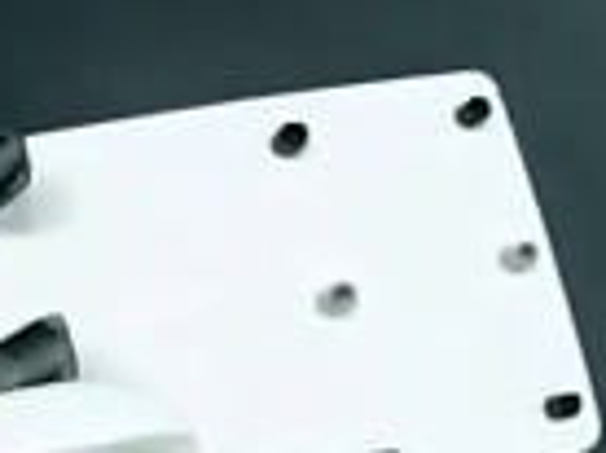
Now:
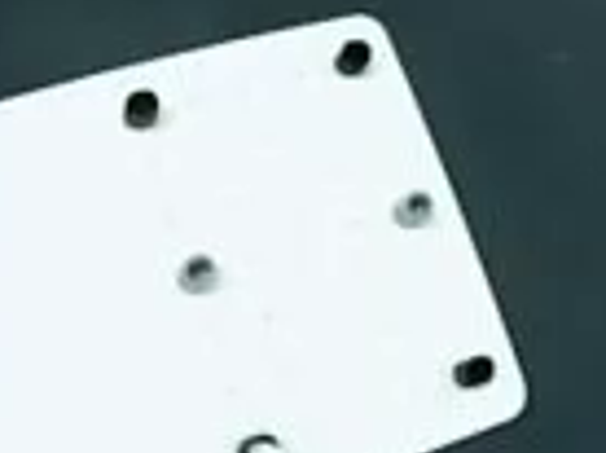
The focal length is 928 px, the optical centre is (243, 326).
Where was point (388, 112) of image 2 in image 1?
[500, 164]
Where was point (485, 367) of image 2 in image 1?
[573, 402]
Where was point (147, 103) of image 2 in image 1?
[296, 134]
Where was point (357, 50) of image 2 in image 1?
[478, 105]
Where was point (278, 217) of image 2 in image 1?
[405, 251]
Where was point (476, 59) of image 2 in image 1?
[570, 121]
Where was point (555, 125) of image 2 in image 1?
out of view
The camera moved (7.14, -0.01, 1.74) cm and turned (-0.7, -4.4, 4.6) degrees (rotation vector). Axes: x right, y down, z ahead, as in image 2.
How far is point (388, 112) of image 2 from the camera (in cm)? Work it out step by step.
In image 1: (500, 164)
Lens distortion: too large to triangulate
Depth by eye ≈ 33.0 cm
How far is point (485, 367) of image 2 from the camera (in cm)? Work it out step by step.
In image 1: (573, 402)
Lens distortion: too large to triangulate
Depth by eye ≈ 31.1 cm
